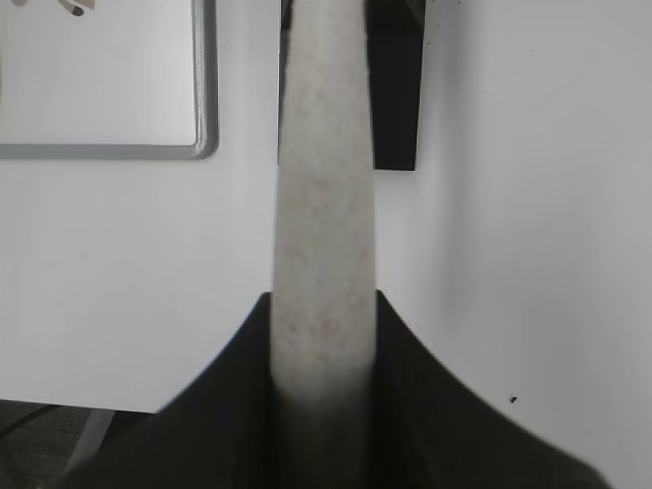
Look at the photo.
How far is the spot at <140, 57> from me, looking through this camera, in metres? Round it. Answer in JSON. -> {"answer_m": 0.28}
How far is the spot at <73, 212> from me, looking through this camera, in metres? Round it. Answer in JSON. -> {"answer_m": 0.31}
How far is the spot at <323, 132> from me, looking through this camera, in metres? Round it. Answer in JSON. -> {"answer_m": 0.08}
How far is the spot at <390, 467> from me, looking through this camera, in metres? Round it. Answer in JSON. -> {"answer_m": 0.07}
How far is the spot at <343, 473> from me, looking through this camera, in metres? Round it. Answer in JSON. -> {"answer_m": 0.08}
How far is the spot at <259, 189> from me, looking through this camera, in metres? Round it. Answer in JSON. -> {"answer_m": 0.29}
